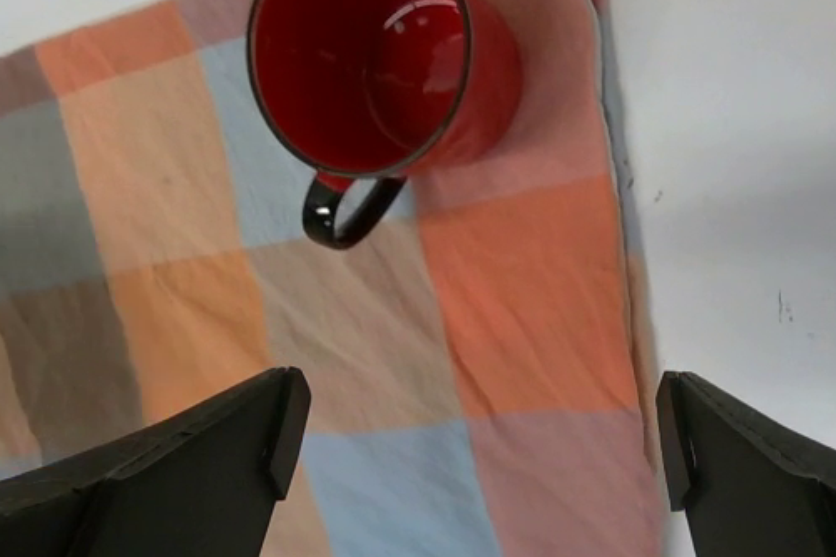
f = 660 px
[request] Give me the side offset to the cloth at pixel column 474, row 514, measured from the fingertips. Report lengths in centimeters.
[reply] 1.0 centimetres to the left.
[request] What's the spacing between the jaw tips and the red cup?
A) 39.5 centimetres
B) 10.9 centimetres
C) 5.7 centimetres
D) 20.7 centimetres
[reply] D) 20.7 centimetres
[request] distance from camera to the cloth at pixel column 474, row 514?
A) 18.8 centimetres
B) 10.5 centimetres
C) 33.8 centimetres
D) 60.8 centimetres
[reply] C) 33.8 centimetres
